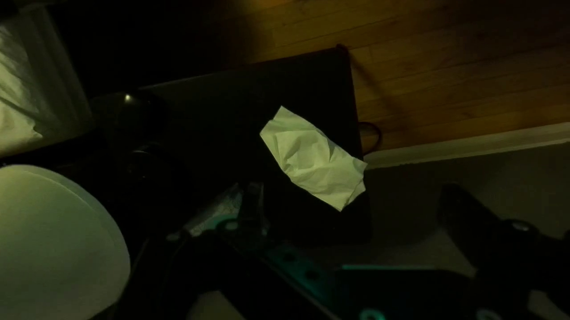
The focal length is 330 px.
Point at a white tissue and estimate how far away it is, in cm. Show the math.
Position in the image: (317, 165)
Edges: (265, 126), (358, 194)
Apparent size = sqrt((358 - 265)**2 + (194 - 126)**2) = 115 px
Real size ~ 21.9 cm
Depth = focal length * real size / apparent size = 330 * 21.9 / 115 = 62.8 cm
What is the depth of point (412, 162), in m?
1.229
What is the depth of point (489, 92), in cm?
114.8
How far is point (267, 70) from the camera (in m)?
0.584
